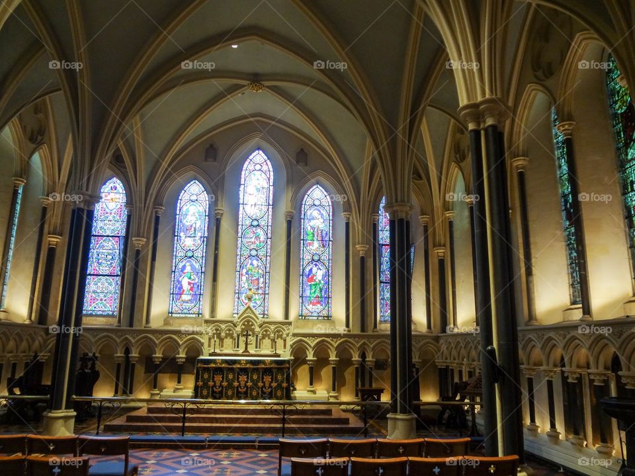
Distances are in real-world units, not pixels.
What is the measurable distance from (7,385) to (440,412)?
12.7m

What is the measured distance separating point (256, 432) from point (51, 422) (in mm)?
4508

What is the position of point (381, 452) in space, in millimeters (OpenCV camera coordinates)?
(827, 2753, 6801)

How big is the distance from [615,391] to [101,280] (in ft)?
53.3

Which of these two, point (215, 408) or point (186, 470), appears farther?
point (215, 408)

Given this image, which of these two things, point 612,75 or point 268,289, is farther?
point 268,289

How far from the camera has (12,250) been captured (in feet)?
56.3

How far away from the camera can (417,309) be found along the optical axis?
1939 cm

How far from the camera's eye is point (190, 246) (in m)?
19.8

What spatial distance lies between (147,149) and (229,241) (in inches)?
175

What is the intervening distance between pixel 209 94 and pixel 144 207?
467 cm

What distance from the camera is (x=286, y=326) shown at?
59.7 feet

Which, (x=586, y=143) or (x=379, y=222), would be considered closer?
(x=586, y=143)

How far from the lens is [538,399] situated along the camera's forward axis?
12.1 metres

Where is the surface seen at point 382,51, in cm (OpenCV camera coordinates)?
(163, -467, 1326)

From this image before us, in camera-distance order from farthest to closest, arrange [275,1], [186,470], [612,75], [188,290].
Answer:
[188,290]
[275,1]
[612,75]
[186,470]

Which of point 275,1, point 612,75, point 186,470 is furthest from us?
point 275,1

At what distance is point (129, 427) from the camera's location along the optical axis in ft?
40.8

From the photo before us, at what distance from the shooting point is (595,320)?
10172mm

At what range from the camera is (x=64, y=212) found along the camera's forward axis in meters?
18.6

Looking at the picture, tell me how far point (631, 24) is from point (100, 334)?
16.6 m

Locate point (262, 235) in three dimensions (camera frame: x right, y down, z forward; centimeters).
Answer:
(-207, -11, 2014)

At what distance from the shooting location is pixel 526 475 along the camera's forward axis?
6.99 m
